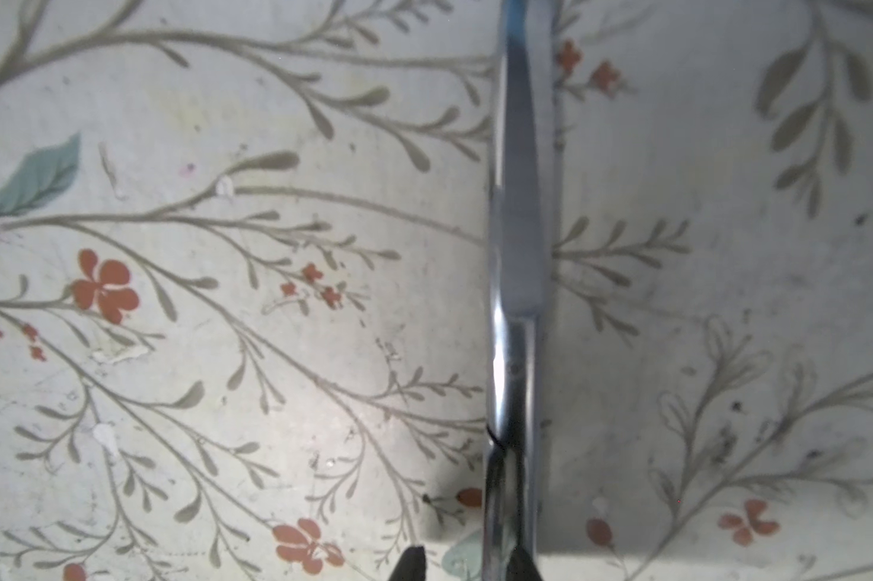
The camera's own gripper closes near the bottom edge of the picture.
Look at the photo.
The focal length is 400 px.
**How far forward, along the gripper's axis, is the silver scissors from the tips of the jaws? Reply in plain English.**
Ignoring sideways offset, the silver scissors are ahead of the fingertips along the gripper's pointing direction by 0.013 metres.

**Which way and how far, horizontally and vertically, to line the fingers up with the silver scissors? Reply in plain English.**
For a straight-on approach to the silver scissors, shift the end effector 0.011 metres right and 0.073 metres up.

